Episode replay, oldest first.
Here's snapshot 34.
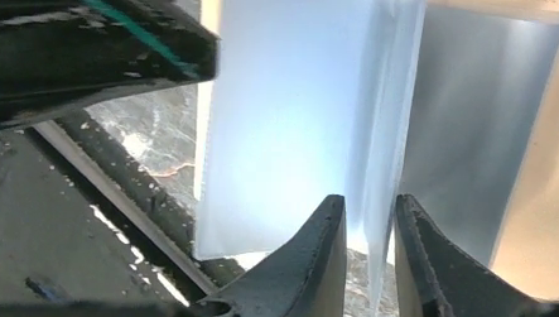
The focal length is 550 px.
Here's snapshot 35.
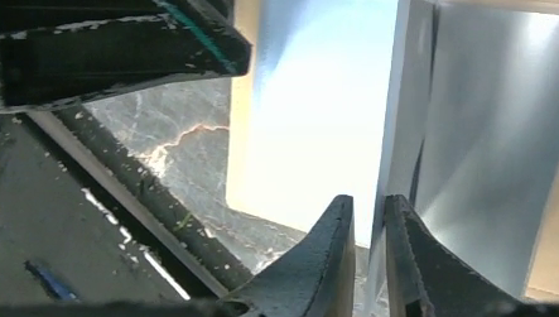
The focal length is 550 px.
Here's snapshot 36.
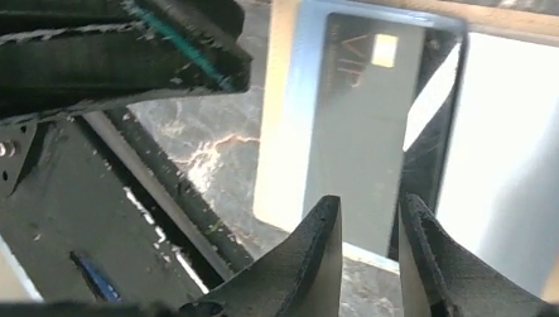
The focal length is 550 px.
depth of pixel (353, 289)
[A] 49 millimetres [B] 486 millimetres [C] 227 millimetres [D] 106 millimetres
C
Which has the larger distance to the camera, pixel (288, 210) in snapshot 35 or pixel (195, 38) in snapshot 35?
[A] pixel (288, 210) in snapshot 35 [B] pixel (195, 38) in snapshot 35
A
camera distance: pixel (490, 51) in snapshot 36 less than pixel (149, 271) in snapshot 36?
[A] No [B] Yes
B
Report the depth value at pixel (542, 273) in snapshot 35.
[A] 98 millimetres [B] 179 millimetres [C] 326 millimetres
B
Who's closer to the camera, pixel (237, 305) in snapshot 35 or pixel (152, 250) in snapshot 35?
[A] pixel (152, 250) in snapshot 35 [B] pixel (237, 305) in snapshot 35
B
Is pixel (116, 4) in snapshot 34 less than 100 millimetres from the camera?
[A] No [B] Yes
A
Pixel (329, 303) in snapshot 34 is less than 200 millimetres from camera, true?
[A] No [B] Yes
B
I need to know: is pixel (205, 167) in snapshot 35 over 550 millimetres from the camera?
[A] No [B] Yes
A
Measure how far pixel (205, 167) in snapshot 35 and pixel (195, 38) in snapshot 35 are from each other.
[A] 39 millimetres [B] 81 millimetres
B
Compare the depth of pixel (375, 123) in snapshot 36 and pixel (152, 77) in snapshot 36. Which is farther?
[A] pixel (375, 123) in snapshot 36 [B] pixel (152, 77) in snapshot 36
A
